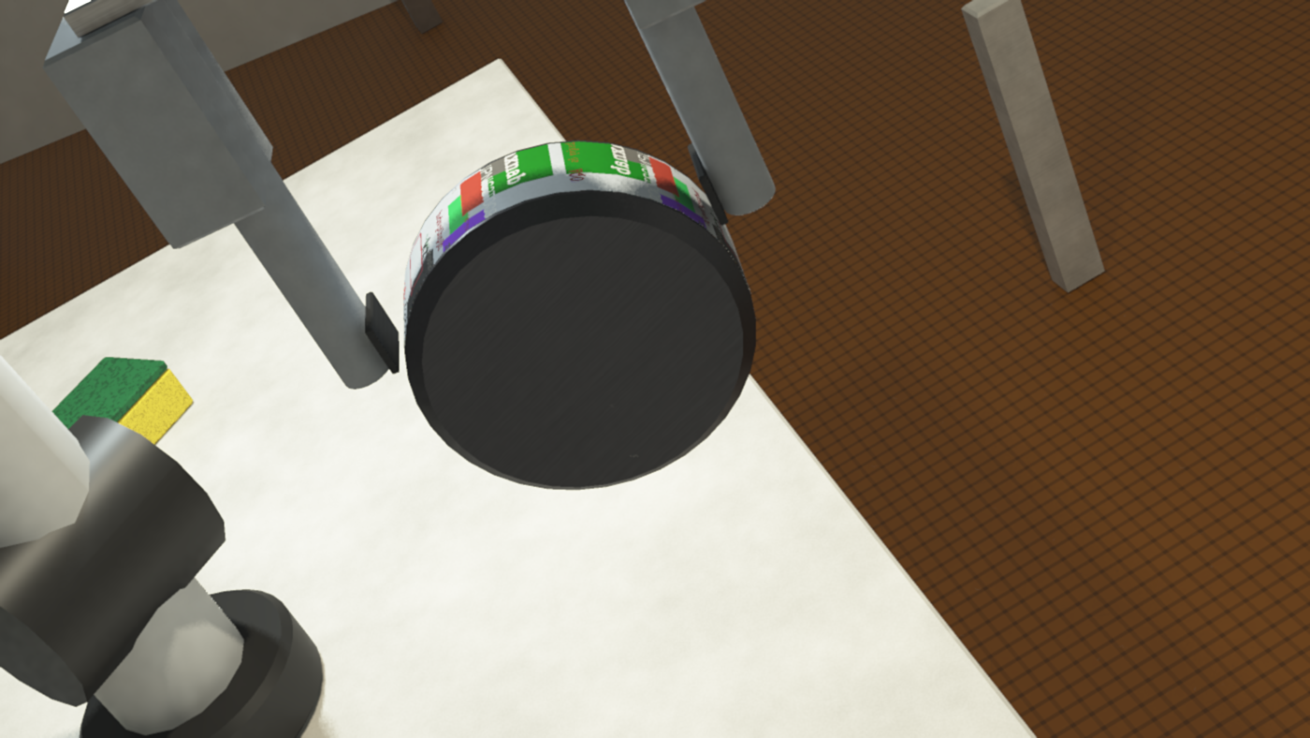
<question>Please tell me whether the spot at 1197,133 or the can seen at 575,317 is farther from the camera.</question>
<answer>spot at 1197,133</answer>
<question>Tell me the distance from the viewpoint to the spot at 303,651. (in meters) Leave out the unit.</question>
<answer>0.79</answer>
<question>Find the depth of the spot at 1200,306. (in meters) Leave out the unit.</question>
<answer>2.19</answer>
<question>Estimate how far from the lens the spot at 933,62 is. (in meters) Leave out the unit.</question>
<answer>2.96</answer>
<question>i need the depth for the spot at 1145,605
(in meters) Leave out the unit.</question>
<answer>1.86</answer>
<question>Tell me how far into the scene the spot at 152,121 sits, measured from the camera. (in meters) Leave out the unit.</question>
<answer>0.35</answer>
